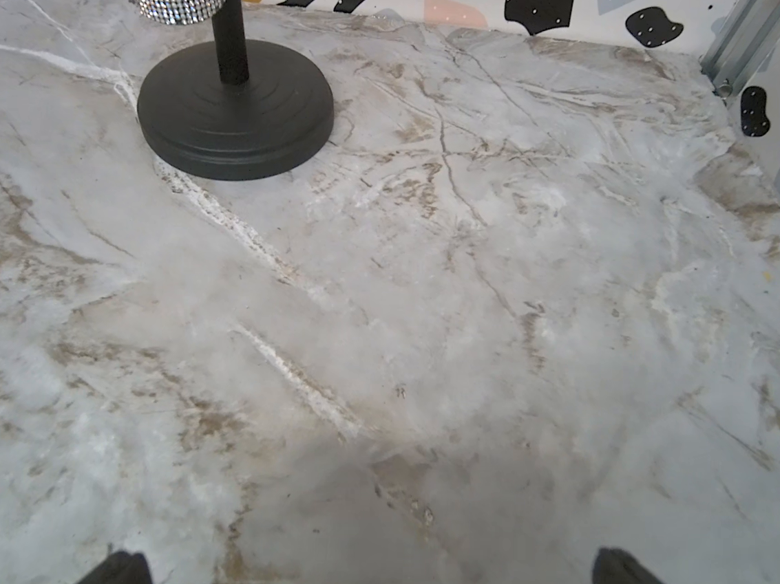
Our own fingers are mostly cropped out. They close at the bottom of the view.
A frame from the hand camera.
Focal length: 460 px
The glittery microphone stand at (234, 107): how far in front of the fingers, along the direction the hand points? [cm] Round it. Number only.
21

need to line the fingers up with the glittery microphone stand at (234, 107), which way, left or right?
left

